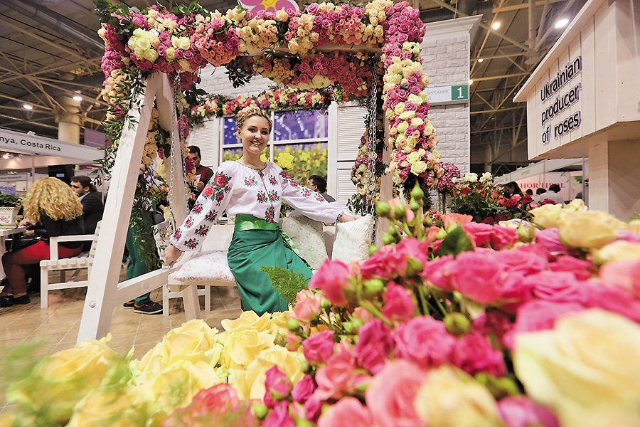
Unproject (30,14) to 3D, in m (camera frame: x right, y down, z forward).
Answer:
(-4.71, -3.23, 4.86)

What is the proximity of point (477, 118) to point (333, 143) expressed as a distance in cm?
988

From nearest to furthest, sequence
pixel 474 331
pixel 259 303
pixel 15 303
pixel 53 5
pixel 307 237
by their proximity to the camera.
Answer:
pixel 474 331 → pixel 259 303 → pixel 307 237 → pixel 15 303 → pixel 53 5

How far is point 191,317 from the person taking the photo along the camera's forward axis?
2143 mm

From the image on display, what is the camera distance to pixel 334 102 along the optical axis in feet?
15.6

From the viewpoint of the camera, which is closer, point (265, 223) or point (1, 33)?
point (265, 223)

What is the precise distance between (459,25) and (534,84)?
4.23 m

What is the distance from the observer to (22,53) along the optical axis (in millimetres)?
7102

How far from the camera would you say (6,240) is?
13.4 ft

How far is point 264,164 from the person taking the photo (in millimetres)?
1934

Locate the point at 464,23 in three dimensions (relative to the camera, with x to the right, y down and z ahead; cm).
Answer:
(206, -273, 429)

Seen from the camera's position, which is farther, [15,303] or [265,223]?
[15,303]

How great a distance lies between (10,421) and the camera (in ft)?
0.91

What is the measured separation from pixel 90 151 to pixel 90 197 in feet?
19.6

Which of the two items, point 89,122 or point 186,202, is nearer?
point 186,202

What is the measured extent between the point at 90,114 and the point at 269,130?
12.6 meters

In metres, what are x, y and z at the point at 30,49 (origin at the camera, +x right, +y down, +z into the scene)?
(-6.75, -3.82, 6.98)

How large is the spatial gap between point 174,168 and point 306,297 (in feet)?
6.26

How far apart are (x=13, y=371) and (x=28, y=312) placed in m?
3.90

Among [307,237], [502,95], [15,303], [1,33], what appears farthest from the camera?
[502,95]

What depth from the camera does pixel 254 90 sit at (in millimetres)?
5348

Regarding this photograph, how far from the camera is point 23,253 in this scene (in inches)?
134

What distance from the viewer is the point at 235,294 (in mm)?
3641
